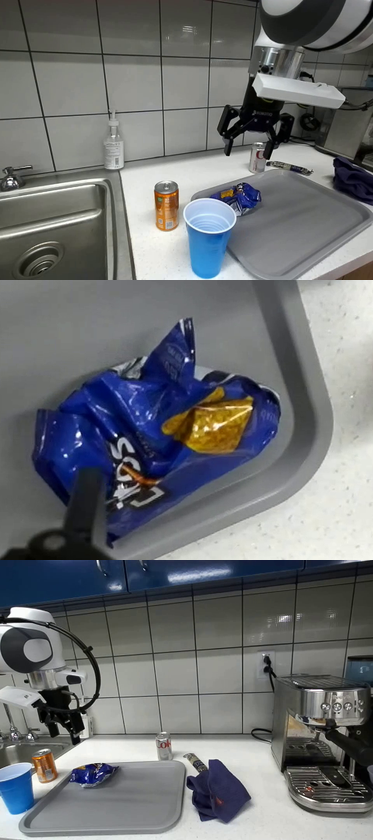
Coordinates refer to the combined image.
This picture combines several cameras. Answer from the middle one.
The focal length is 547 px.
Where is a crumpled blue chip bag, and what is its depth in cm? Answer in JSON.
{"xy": [152, 430], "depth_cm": 28.2}
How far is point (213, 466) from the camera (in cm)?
31.3
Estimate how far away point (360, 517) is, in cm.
40.7
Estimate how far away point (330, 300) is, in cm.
33.0
